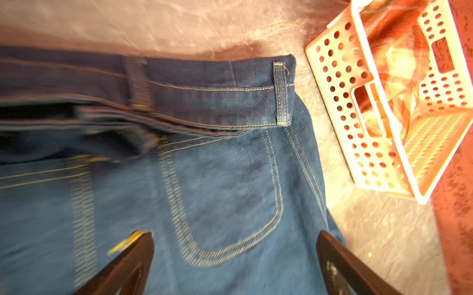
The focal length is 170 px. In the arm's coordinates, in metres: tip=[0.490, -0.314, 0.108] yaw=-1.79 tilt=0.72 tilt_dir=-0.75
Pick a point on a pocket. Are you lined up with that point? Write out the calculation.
Pocket: at (225, 199)
Going straight down, the gripper lands at: (198, 209)
Offset right in the picture: about 0.029 m
Offset up in the picture: about 0.007 m
Picture right, in the arm's axes = (cos(yaw), sin(yaw)) = (cos(-1.79), sin(-1.79)) = (-0.217, -0.976)
Picture up, in the arm's axes = (-sin(yaw), cos(yaw)) = (0.976, -0.217)
Move = offset right * picture right + offset up * picture up = 0.029 * (-0.217, -0.976) + 0.007 * (0.976, -0.217) = (0.001, -0.030) m
Goal = tip + move = (0.490, -0.314) + (0.001, -0.030) = (0.491, -0.344) m
Length of the move = sqrt(0.001^2 + (-0.030)^2) = 0.030 m
Lined up (within 0.02 m)? 0.030 >= 0.02, so no
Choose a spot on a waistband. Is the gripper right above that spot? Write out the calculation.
Waistband: at (204, 102)
Going straight down, the gripper lands at: (198, 209)
Offset right in the picture: about -0.002 m
Offset up in the picture: about 0.102 m
Picture right, in the arm's axes = (cos(yaw), sin(yaw)) = (cos(-1.79), sin(-1.79)) = (-0.217, -0.976)
Picture up, in the arm's axes = (-sin(yaw), cos(yaw)) = (0.976, -0.217)
Move = offset right * picture right + offset up * picture up = -0.002 * (-0.217, -0.976) + 0.102 * (0.976, -0.217) = (0.100, -0.020) m
Goal = tip + move = (0.490, -0.314) + (0.100, -0.020) = (0.590, -0.334) m
Length of the move = sqrt(0.100^2 + (-0.020)^2) = 0.102 m
Lined up (within 0.02 m)? 0.102 >= 0.02, so no
